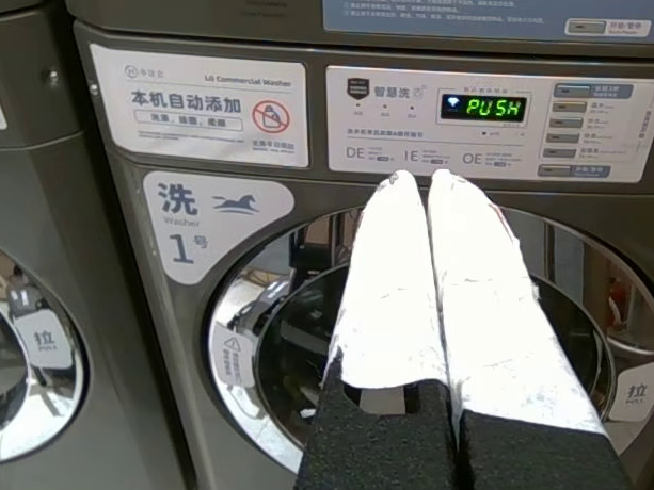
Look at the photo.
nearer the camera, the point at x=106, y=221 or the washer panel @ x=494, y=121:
The washer panel @ x=494, y=121
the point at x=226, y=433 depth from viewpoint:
94.6 centimeters
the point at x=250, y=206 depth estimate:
67.5 centimeters
